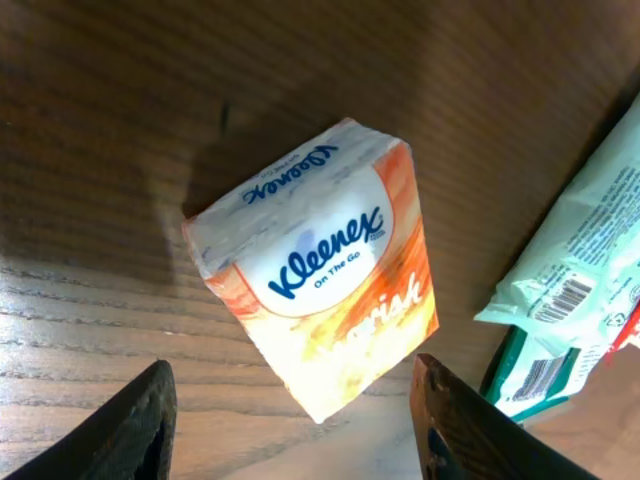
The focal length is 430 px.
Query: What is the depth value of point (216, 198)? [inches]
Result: I'd estimate 4.1 inches.
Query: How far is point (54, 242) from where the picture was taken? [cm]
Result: About 8.8 centimeters from the camera.
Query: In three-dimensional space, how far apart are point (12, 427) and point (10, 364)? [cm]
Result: It comes to 2.1 centimeters.
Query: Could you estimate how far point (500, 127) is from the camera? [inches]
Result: The camera is 6.1 inches from point (500, 127).
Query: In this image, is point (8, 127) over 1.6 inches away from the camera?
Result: Yes
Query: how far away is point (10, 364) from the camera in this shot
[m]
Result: That's 0.095 meters.
